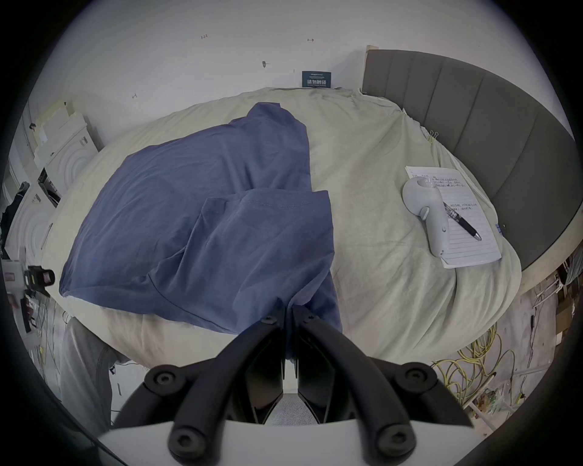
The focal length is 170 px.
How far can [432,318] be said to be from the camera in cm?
13.8

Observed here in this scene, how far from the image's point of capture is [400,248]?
193 millimetres

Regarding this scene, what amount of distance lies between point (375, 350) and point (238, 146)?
0.40 metres

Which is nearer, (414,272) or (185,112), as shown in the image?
(414,272)

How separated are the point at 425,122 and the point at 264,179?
525mm

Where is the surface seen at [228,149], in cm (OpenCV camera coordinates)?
(-12.9, -17.0, 31.0)

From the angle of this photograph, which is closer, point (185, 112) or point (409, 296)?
point (409, 296)

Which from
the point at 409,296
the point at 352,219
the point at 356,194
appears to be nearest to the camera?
the point at 409,296

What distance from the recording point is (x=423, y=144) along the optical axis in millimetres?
316

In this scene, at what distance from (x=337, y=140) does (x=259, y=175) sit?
194 millimetres

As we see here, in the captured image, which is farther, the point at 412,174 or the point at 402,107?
the point at 402,107

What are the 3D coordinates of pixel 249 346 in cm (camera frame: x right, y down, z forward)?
(-1.8, 4.9, 6.3)

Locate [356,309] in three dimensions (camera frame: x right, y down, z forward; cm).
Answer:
(6.7, 7.9, 15.9)

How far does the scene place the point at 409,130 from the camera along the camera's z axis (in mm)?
346

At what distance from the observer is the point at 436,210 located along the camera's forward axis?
7.47 inches

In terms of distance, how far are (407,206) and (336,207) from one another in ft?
0.39

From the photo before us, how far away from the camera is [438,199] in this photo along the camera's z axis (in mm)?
193

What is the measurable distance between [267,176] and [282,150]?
0.07 metres

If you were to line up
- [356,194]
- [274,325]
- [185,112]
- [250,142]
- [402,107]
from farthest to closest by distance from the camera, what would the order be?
[185,112]
[402,107]
[250,142]
[356,194]
[274,325]

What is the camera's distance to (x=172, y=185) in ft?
0.90

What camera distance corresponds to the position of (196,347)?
0.14 metres

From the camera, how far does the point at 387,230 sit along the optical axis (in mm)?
208

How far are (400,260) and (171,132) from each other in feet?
2.51
